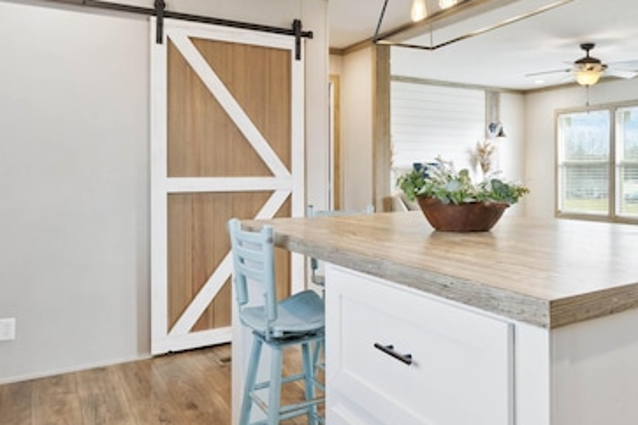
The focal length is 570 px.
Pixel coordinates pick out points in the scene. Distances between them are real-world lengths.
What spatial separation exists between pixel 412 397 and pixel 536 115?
8.29 meters

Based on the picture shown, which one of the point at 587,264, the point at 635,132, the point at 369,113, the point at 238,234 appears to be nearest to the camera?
the point at 587,264

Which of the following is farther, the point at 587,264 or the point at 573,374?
the point at 587,264

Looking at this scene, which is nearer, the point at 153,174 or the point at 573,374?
the point at 573,374

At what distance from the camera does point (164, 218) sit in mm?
3787

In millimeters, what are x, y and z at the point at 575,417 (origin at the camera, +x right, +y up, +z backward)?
(467, -373, -986)

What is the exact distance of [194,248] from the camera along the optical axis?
3.93m

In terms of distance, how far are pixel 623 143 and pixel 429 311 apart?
757 centimetres

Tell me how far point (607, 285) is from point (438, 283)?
0.33 meters

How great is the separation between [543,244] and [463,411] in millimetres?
651

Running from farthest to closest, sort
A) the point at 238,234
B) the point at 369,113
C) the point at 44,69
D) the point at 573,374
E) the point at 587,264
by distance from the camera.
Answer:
the point at 369,113
the point at 44,69
the point at 238,234
the point at 587,264
the point at 573,374

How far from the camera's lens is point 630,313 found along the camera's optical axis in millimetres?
1047

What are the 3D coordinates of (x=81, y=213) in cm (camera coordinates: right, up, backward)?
(-142, 0, -365)

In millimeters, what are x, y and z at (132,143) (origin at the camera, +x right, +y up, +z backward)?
(-1156, 440, -3757)

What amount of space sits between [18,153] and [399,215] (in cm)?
224

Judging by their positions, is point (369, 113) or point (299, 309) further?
point (369, 113)

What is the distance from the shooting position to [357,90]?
19.0ft

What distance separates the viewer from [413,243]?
1.69m

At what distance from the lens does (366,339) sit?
60.5 inches

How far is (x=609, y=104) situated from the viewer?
24.9 ft

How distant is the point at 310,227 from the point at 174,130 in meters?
1.89

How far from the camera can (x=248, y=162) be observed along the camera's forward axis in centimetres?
409

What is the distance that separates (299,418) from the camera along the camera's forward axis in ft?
9.12
